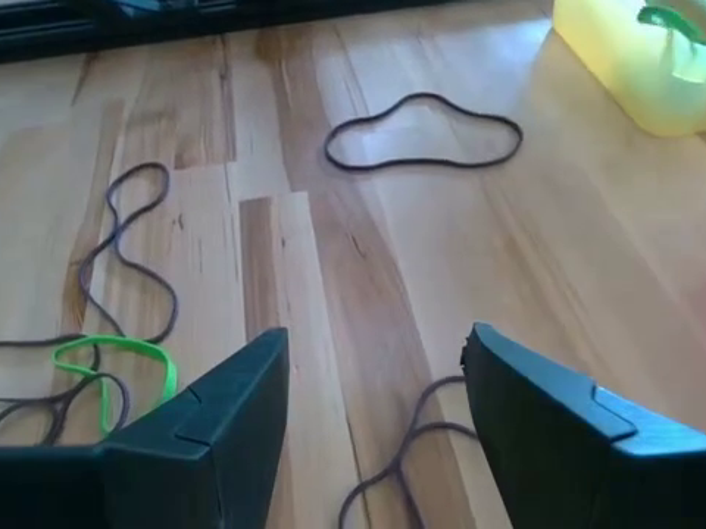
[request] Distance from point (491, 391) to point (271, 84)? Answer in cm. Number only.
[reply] 35
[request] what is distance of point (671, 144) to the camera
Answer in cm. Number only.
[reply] 32
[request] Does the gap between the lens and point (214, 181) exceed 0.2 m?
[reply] yes
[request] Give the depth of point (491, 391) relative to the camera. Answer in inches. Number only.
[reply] 4
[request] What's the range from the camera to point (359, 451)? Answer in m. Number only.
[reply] 0.21
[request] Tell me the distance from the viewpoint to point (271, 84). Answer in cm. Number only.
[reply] 38
